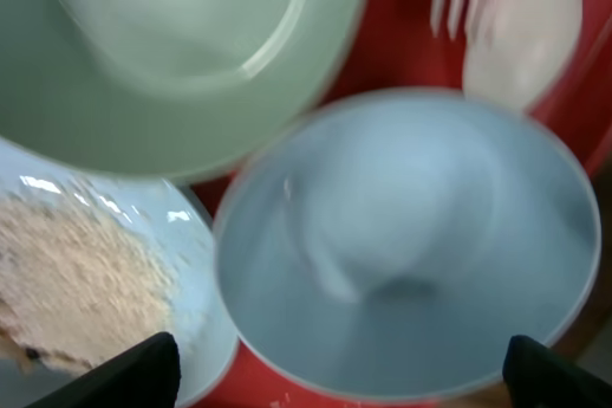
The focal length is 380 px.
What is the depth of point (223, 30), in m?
0.129
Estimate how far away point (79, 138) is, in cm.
11.1
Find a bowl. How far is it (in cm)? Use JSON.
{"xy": [407, 228], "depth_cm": 16.3}
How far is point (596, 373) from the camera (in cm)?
19.0
